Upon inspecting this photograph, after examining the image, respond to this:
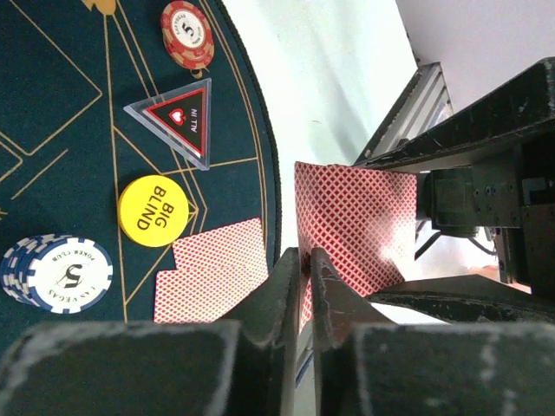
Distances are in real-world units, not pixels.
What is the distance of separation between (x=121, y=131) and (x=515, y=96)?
0.23 meters

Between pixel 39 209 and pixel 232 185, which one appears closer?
pixel 39 209

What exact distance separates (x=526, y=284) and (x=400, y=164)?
92mm

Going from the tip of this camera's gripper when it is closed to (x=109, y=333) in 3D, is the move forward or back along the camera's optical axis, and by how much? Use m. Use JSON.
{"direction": "back", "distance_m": 0.114}

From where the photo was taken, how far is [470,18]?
1.874 feet

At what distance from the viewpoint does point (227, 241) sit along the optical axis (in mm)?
318

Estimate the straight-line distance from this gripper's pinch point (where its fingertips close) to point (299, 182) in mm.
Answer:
32

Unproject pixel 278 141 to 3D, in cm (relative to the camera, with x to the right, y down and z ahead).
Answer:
(0.2, -6.5, 36.8)

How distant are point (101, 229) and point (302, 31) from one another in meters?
0.28

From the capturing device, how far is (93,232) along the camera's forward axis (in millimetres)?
246

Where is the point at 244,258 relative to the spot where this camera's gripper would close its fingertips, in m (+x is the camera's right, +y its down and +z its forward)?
(-0.039, 0.027, 0.182)

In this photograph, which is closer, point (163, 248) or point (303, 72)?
point (163, 248)

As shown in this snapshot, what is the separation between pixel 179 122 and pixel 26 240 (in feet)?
0.40

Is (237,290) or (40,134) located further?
(237,290)

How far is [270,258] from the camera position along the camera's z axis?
35.2 centimetres

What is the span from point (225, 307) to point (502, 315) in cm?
22.3

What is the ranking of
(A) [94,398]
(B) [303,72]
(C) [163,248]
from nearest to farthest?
(A) [94,398]
(C) [163,248]
(B) [303,72]

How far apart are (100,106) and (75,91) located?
16 millimetres

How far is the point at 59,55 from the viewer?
23.4 centimetres

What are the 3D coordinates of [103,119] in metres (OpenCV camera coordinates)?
(-0.112, -0.058, 0.251)

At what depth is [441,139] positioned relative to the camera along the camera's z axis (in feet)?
0.54

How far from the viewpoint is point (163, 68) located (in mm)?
280

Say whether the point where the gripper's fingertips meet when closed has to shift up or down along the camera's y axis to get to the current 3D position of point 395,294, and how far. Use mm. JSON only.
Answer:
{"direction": "down", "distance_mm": 26}

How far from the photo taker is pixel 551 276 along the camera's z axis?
0.14 meters

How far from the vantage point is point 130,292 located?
0.26 m

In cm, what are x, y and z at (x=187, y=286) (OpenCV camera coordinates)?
(-6.8, 6.0, 29.2)

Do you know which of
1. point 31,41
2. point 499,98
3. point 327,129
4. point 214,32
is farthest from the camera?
point 327,129
